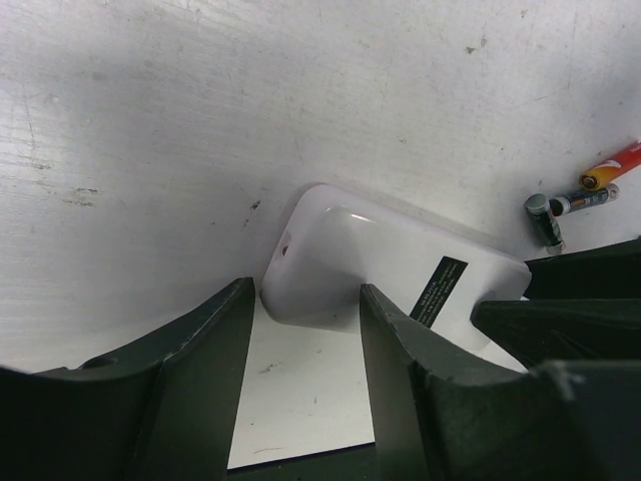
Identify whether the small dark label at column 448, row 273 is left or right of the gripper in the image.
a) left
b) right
b)
